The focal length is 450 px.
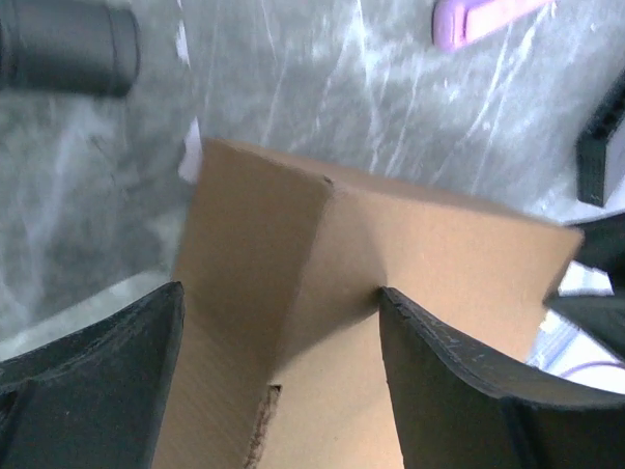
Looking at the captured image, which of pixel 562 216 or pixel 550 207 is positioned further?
pixel 562 216

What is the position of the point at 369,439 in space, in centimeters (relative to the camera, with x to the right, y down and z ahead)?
(2.4, 8.6, 18.6)

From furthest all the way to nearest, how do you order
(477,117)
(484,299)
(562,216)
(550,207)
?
1. (562,216)
2. (550,207)
3. (477,117)
4. (484,299)

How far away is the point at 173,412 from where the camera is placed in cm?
15.4

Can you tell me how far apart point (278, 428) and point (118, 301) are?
0.070m

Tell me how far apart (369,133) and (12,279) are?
0.154 metres

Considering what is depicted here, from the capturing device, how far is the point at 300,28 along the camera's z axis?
16.3cm

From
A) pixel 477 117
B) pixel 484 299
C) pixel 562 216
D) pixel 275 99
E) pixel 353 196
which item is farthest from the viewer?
pixel 562 216

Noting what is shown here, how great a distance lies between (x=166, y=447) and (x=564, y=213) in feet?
1.485

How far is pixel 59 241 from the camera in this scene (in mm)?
132

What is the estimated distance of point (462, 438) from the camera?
2.94 inches

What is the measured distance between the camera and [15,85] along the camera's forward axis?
98 mm

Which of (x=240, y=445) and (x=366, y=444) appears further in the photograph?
(x=366, y=444)

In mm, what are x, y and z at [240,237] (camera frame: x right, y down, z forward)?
(-22, 1, 138)

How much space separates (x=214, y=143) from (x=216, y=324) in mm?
61

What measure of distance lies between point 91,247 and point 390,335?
3.82 inches

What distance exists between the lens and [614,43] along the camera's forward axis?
15.04 inches

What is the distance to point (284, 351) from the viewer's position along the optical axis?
0.418 ft

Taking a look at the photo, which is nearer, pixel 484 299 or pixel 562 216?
pixel 484 299

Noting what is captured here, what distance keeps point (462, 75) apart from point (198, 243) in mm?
176

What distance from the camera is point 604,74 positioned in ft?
1.288

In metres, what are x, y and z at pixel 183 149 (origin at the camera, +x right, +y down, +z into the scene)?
(-0.043, -0.028, 0.150)

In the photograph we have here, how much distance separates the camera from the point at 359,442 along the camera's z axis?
0.592 feet
